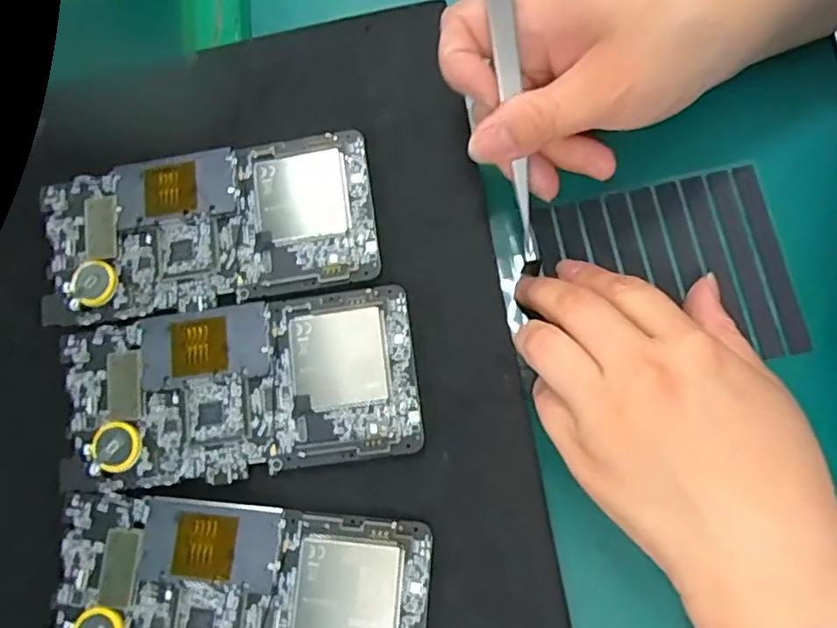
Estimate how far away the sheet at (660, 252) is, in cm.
28.6
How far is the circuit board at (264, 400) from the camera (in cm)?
26.4
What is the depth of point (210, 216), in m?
0.275
